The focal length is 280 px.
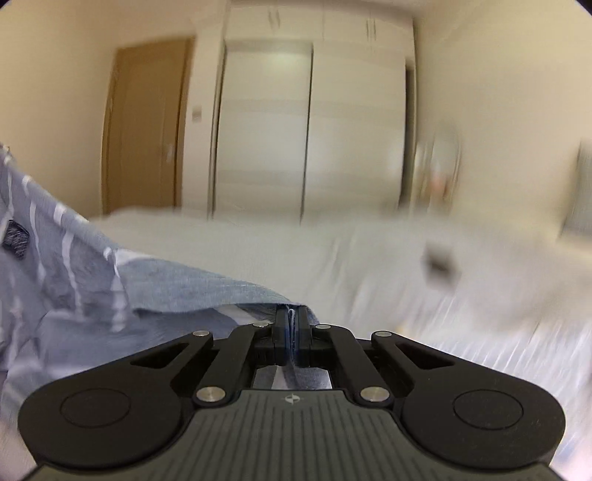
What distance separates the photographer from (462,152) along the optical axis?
1.499m

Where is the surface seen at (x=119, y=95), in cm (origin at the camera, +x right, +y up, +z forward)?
(-175.9, 157.0, 196.7)

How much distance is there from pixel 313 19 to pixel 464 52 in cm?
142.6

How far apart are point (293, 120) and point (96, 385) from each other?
2468mm

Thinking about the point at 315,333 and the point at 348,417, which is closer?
the point at 348,417

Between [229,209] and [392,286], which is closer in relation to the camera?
[392,286]

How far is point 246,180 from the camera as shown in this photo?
2350 mm

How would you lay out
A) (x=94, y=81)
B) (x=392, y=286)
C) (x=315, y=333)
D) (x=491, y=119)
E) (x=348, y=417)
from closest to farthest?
(x=348, y=417)
(x=315, y=333)
(x=392, y=286)
(x=491, y=119)
(x=94, y=81)

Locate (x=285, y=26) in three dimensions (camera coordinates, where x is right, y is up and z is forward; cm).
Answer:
(-9.9, 210.6, 190.3)

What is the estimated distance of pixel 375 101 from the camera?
2.137m

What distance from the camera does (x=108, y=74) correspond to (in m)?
1.808

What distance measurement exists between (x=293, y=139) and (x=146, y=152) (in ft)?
4.569

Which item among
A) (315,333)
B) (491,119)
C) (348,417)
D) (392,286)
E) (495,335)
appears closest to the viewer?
(348,417)

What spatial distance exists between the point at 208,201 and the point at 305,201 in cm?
86.7

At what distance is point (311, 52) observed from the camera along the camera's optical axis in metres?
2.018

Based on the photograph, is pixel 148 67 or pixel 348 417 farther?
pixel 148 67

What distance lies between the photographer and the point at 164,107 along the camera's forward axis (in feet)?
6.753

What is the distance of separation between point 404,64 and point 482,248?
2.324m

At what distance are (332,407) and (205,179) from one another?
2.485 meters

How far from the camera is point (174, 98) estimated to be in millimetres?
2041

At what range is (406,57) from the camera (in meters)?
1.994

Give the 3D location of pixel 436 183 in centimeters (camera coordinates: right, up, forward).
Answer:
(104.3, 52.0, 181.0)

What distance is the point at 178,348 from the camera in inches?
3.01
